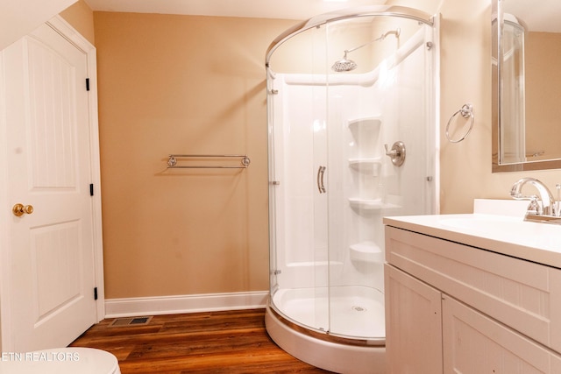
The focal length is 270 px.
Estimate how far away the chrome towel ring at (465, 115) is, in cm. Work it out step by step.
Edge pixels: (471, 104), (449, 142)
Physical span ≈ 21.3 cm
Span in pixels = √((471 - 449)² + (142 - 104)²) = 44 px
Distance = focal length × physical span / span in pixels = 270 × 21.3 / 44 = 130.7 cm
